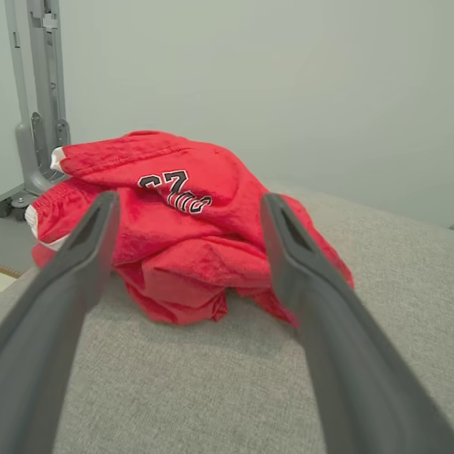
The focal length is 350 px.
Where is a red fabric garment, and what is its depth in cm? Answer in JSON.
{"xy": [190, 245], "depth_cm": 21.9}
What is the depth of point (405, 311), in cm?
27.7
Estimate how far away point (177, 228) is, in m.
0.227
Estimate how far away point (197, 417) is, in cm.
20.4
